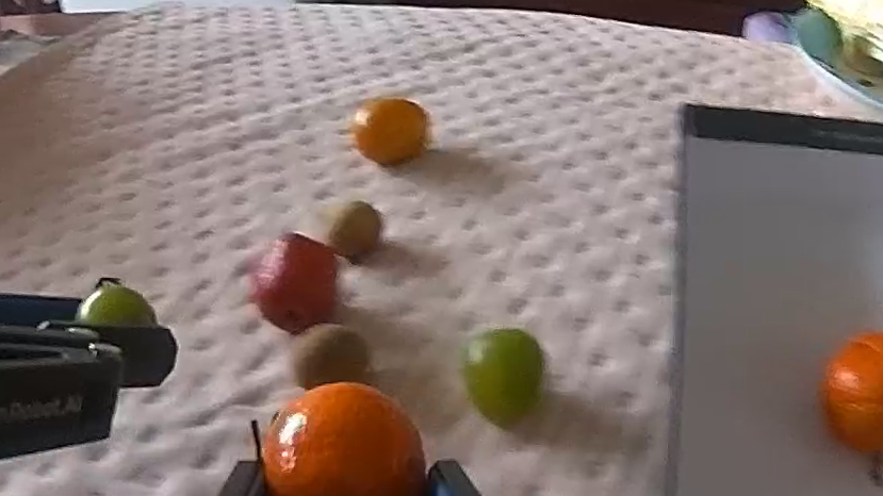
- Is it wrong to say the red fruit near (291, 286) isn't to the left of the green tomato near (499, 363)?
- yes
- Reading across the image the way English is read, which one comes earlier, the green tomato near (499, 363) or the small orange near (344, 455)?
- the small orange
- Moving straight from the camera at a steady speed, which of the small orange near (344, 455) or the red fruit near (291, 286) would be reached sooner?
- the small orange
